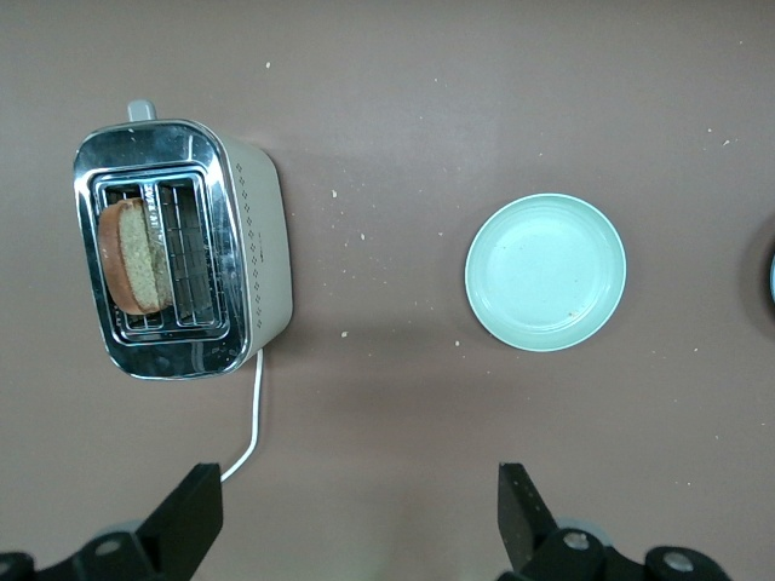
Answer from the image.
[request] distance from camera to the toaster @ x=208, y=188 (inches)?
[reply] 16.9 inches
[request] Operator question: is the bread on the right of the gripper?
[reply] no
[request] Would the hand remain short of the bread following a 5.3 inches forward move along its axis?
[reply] yes
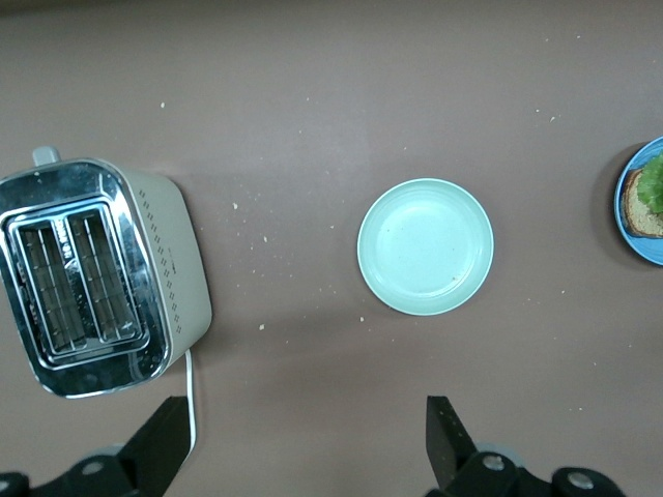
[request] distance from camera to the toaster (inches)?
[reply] 16.9 inches
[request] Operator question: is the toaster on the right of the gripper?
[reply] no
